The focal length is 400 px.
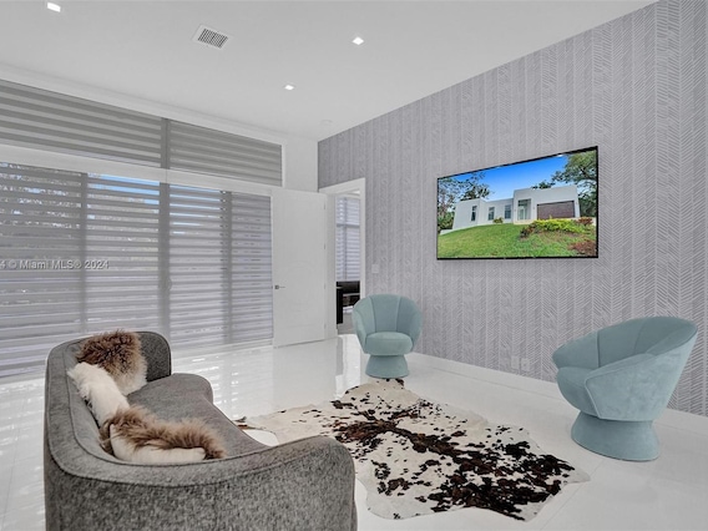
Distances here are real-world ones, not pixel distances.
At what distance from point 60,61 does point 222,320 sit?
3215 millimetres

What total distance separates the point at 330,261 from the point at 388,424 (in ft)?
11.6

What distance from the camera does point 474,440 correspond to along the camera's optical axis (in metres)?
2.56

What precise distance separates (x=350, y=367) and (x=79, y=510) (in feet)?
12.5

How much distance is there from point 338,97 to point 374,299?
234 centimetres

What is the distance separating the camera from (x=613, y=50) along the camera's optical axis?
315 centimetres

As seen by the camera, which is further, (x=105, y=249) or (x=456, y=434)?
(x=105, y=249)

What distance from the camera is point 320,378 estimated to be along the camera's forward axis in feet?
13.2

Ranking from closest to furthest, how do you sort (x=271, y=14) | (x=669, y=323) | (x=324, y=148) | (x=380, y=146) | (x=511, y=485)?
(x=511, y=485) < (x=669, y=323) < (x=271, y=14) < (x=380, y=146) < (x=324, y=148)

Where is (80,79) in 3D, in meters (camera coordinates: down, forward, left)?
(-1.91, 4.00, 2.80)

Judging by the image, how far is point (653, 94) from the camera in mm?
2965

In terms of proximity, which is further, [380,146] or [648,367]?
[380,146]

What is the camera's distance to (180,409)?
1.95 m

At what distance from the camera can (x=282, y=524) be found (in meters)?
0.81

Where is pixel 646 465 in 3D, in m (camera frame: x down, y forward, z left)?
(1.15, 2.29, -1.67)

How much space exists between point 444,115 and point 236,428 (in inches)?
150

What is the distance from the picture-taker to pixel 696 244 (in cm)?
279

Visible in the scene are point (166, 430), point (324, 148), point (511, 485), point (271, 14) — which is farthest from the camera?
point (324, 148)

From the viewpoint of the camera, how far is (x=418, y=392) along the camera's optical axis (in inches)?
140

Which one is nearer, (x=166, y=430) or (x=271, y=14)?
(x=166, y=430)

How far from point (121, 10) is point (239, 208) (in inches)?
106

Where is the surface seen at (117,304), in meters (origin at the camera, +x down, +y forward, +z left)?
(0.44, 4.34, 2.62)

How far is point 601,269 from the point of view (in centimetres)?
321
